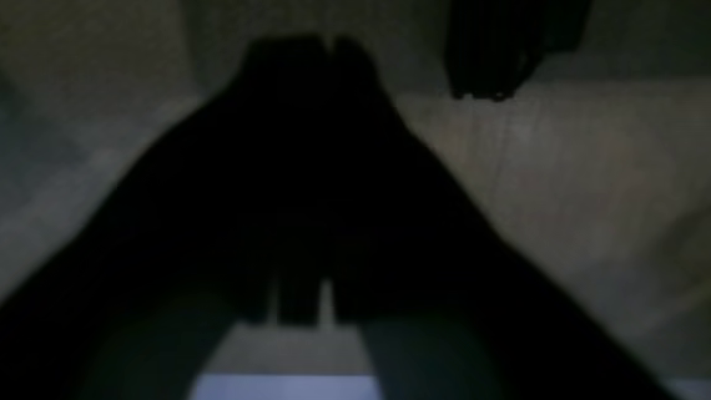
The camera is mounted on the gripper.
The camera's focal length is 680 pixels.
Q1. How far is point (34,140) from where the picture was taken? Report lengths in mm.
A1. 805 mm.

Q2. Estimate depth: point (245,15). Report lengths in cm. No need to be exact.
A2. Maybe 69 cm.

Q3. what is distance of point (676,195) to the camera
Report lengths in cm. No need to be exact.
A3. That's 90 cm.

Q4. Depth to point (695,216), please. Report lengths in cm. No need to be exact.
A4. Looks like 94 cm.

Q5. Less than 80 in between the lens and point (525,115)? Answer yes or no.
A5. Yes

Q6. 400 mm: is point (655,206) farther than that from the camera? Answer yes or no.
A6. Yes

